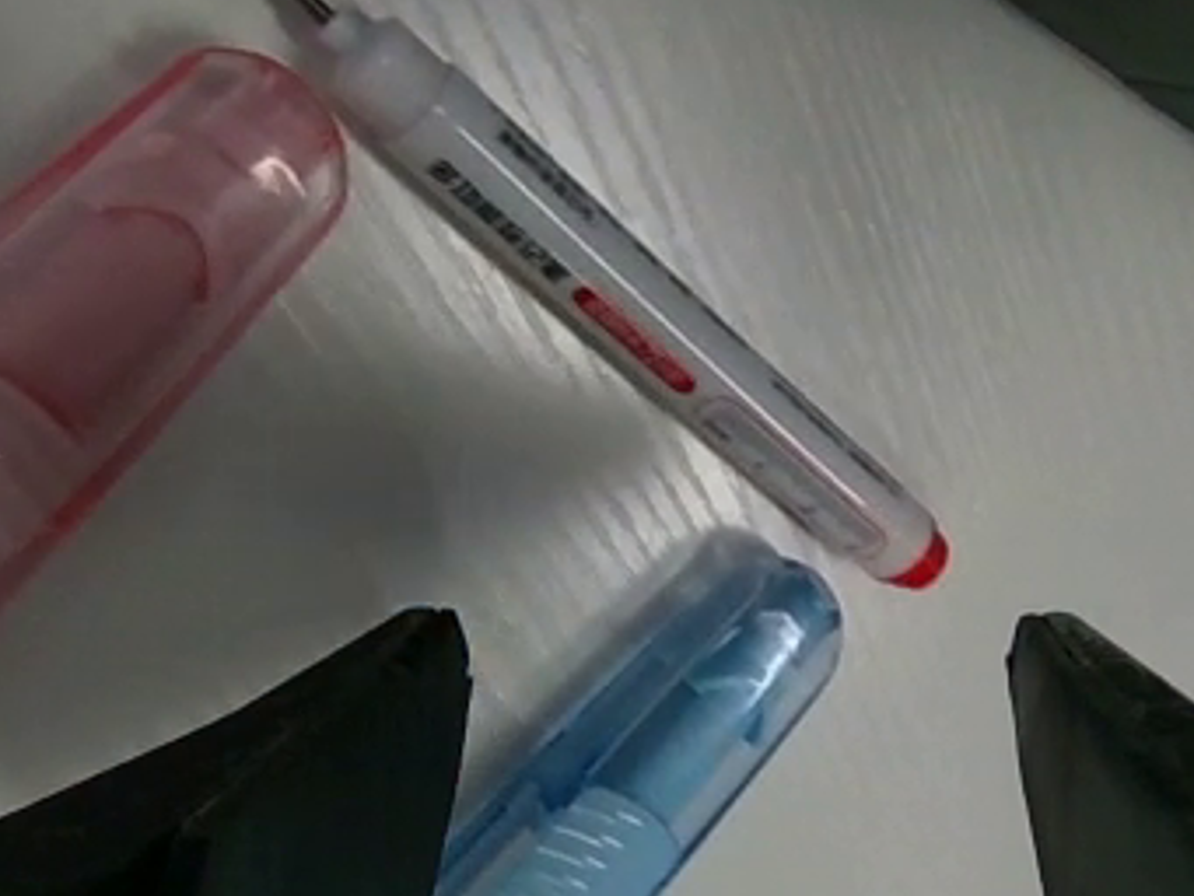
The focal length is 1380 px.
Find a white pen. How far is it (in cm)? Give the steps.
Pixel: (502, 190)
Endpoints: (497, 265), (576, 180)
Span in pixels = √((576 − 497)² + (265 − 180)²) = 116 px
Real span ≈ 1.3 cm
Depth = focal length × real span ÷ span in pixels = 1380 × 1.3 ÷ 116 = 15.5 cm
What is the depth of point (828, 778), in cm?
20.0
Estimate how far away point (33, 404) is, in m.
0.12
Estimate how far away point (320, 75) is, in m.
0.14
